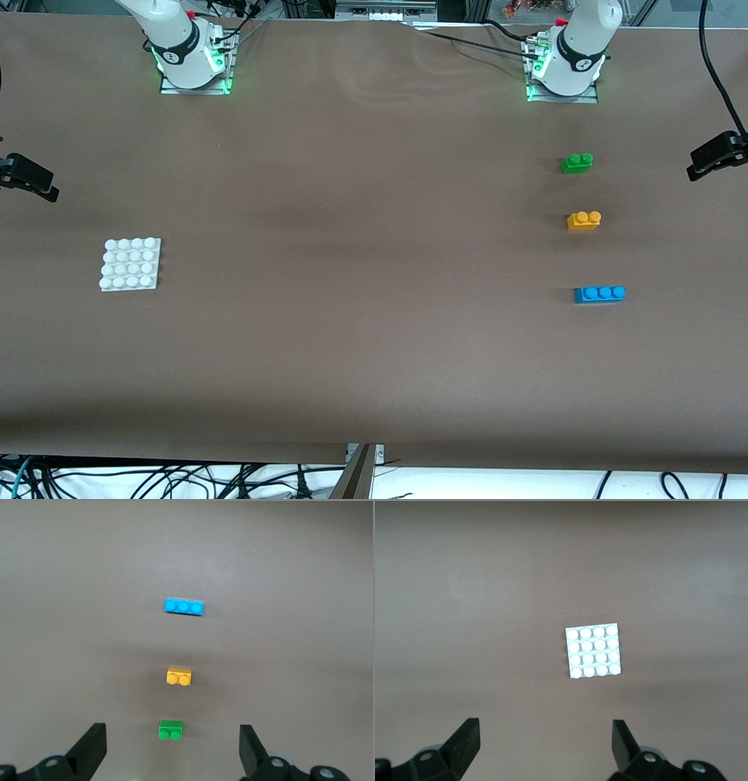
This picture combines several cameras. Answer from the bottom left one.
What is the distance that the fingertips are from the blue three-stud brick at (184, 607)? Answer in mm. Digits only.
414

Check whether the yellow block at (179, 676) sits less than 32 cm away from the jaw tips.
no

